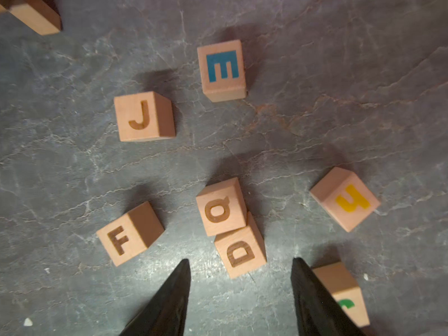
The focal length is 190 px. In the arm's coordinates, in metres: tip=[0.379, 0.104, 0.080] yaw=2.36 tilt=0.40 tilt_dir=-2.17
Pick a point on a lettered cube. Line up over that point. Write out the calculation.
Lettered cube: pixel (129, 235)
Going straight down, the gripper lands at: (244, 236)
Error right in the image ~ -0.086 m
Error up in the image ~ -0.002 m
Image right, in the arm's axes = (cos(yaw), sin(yaw)) = (cos(2.36), sin(2.36)) = (-0.710, 0.704)
Image up, in the arm's axes = (-sin(yaw), cos(yaw)) = (-0.704, -0.710)
Move = error right * image right + error up * image up = -0.086 * (-0.710, 0.704) + (-0.002) * (-0.704, -0.710) = (0.062, -0.059) m
New position = tip + move = (0.379, 0.104) + (0.062, -0.059) = (0.441, 0.045) m
Distance to move = sqrt(0.062**2 + (-0.059)**2) = 0.086 m
Lined up to begin with (within 0.02 m)? 0.086 >= 0.02, so no
